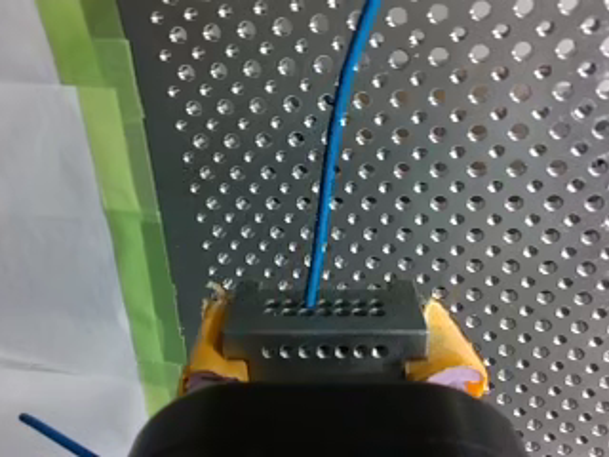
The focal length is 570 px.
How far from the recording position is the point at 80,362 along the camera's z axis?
0.472 meters

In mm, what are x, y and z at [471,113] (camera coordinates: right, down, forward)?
(87, -60, 301)

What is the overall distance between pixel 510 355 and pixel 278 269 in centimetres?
15.8

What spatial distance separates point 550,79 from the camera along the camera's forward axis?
28.5 cm

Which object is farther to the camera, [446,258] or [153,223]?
[153,223]

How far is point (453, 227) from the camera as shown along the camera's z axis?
13.08 inches

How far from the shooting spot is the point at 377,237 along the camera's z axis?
0.347 m

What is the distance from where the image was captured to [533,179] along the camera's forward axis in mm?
309

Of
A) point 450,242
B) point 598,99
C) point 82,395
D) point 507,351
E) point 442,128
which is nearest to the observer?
point 598,99

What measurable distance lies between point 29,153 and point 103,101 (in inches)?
3.00

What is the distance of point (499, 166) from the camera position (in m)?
0.310

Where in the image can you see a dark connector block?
(324, 322)

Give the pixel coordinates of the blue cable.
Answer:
(332,160)

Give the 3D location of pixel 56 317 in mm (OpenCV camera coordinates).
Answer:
(-197, 70, 459)

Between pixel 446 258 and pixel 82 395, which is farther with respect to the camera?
pixel 82 395

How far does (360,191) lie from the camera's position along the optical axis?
0.337m

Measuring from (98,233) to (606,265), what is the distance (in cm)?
32.4

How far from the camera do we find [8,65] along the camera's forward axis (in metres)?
0.359

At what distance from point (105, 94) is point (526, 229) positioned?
259 millimetres
